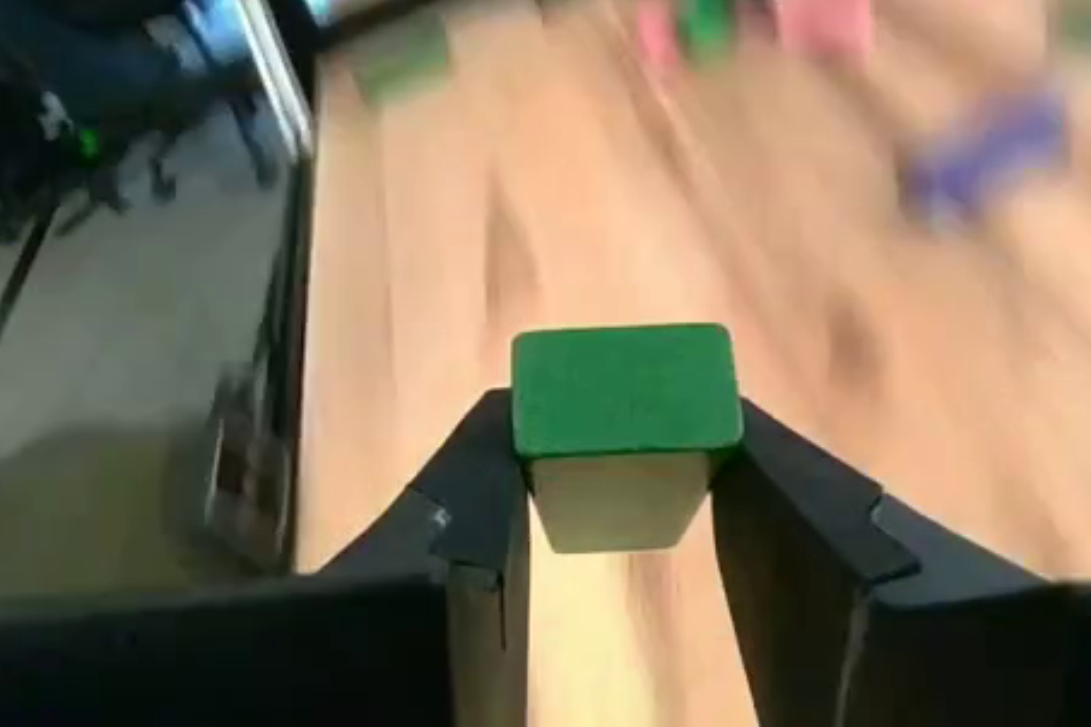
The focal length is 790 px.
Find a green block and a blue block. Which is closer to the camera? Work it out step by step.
Green block: pixel (403, 61), depth ≈ 59.7 cm
Blue block: pixel (981, 157), depth ≈ 35.3 cm
Depths: 35.3 < 59.7
Closer to the camera: blue block
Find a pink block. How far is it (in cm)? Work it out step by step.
Location: (820, 1)
Edges: (776, 14), (870, 14)
Apparent size = 870 - 776 = 94 px
Physical size ≈ 5.3 cm
Depth = focal length · physical size / apparent size = 790 · 5.3 / 94 = 44.5 cm
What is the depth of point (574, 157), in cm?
44.9
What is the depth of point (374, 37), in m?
0.638
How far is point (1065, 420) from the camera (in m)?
0.266
